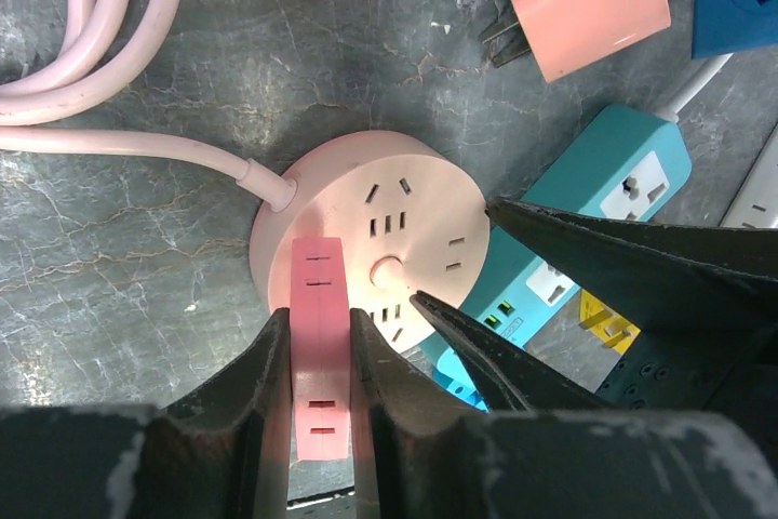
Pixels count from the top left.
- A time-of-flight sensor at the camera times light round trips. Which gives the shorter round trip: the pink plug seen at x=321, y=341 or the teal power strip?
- The pink plug.
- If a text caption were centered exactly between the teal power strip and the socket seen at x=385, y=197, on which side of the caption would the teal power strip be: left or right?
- Right.
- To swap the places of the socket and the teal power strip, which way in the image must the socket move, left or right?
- Right.
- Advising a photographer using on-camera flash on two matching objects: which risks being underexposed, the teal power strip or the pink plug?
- The teal power strip.
